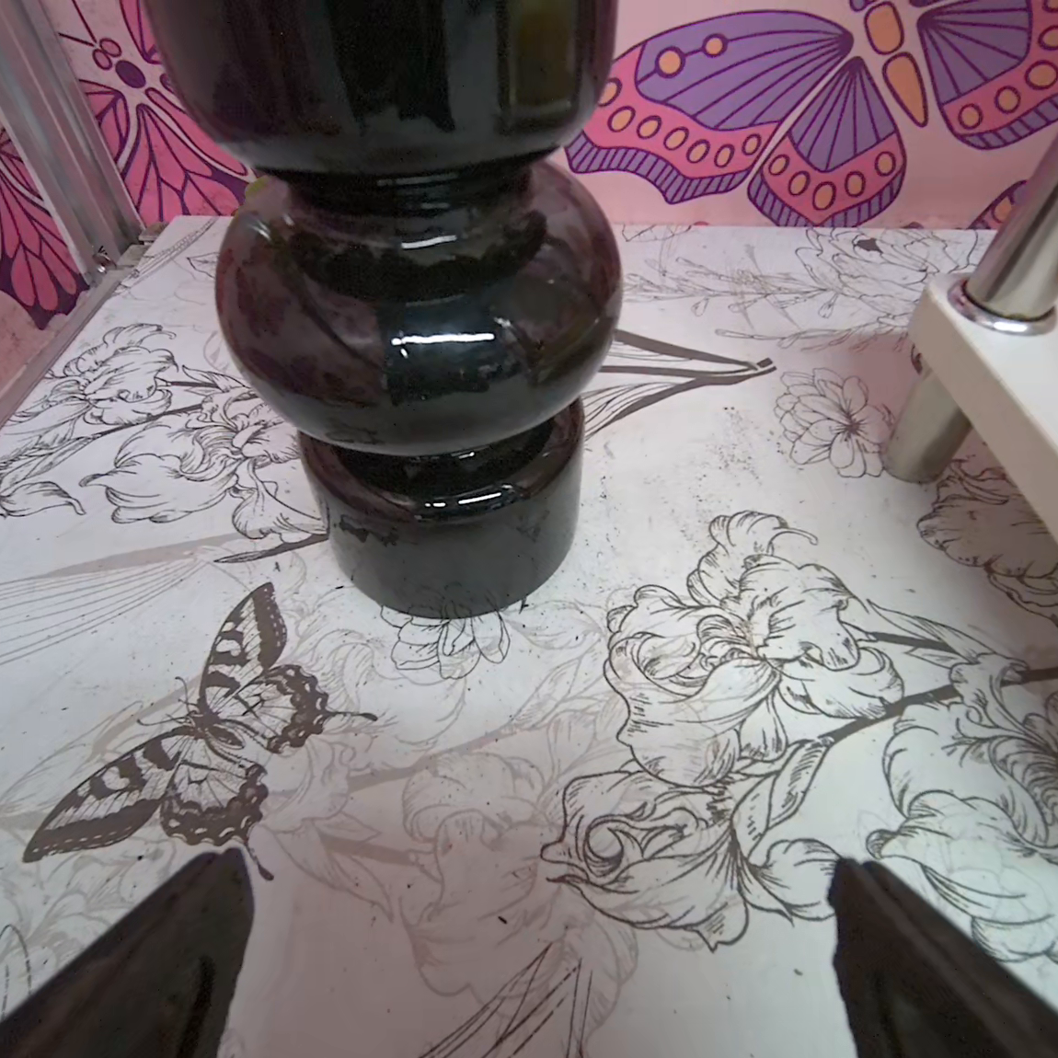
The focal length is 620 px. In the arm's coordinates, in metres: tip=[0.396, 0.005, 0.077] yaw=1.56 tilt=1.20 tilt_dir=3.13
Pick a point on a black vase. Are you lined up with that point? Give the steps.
Black vase: pixel (413, 335)
Spot straight below the gripper: (542, 976)
Offset right in the picture ≈ -0.028 m
Offset up in the picture ≈ 0.093 m
Picture right, in the arm's axes = (cos(yaw), sin(yaw)) = (cos(1.56), sin(1.56)) = (0.011, 1.000)
Picture up, in the arm's axes = (-sin(yaw), cos(yaw)) = (-1.000, 0.011)
Move = offset right × picture right + offset up × picture up = -0.028 × (0.011, 1.000) + 0.093 × (-1.000, 0.011) = (-0.093, -0.027) m
Target = tip + move = (0.396, 0.005) + (-0.093, -0.027) = (0.303, -0.022) m
Distance to move = √((-0.093)² + (-0.027)²) = 0.097 m
Lined up (within 0.02 m)? 0.097 ≥ 0.02, so no
